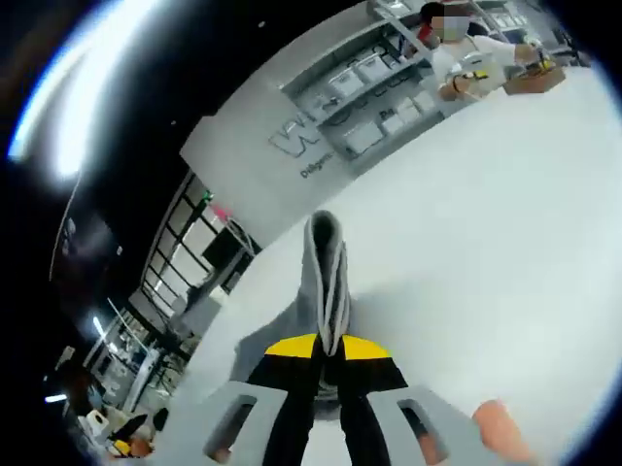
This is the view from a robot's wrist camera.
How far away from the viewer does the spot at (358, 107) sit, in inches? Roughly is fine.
83 in
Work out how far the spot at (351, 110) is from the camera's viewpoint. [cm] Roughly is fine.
213 cm
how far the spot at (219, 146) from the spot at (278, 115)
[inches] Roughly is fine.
37 in
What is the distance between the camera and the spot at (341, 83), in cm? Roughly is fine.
148 cm
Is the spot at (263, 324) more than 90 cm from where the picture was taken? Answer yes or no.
no
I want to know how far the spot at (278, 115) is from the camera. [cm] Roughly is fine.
225 cm
